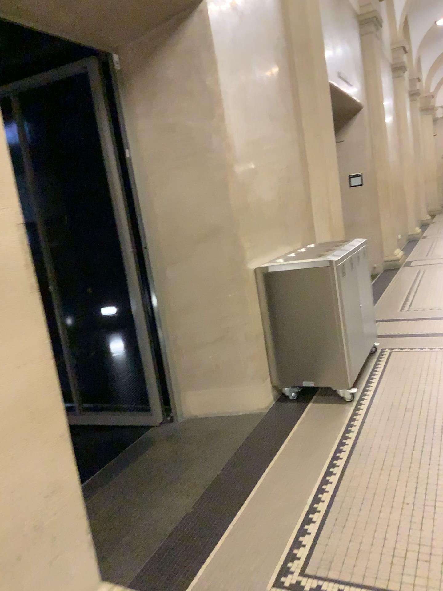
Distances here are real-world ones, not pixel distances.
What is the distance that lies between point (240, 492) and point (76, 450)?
1246 mm

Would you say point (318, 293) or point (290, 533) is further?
point (318, 293)

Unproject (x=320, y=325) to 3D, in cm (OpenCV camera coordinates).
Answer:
(68, 25, 332)

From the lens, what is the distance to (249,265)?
350cm

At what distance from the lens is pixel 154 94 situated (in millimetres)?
3184

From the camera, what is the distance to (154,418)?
353 cm

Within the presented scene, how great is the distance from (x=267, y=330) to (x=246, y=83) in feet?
6.06

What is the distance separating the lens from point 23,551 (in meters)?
1.38

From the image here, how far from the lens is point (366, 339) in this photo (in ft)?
14.1

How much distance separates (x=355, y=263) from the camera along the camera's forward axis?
3969 millimetres

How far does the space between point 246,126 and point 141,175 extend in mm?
903

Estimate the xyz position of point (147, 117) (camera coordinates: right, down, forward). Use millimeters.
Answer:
(-477, -1121, 3219)

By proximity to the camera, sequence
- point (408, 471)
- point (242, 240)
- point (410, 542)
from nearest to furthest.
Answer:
point (410, 542) → point (408, 471) → point (242, 240)

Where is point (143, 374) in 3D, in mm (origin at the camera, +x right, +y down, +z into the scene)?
(-549, 603, 3488)

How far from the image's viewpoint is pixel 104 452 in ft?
10.4

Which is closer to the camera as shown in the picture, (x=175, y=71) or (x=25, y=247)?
(x=25, y=247)

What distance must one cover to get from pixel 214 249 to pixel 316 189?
1939 mm

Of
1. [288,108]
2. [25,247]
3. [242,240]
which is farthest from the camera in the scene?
[288,108]

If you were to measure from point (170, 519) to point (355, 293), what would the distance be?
235 cm

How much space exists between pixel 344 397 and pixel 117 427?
1.63 m

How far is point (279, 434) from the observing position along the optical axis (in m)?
3.08

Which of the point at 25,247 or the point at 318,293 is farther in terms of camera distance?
the point at 318,293

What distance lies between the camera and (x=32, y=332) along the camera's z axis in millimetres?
1470
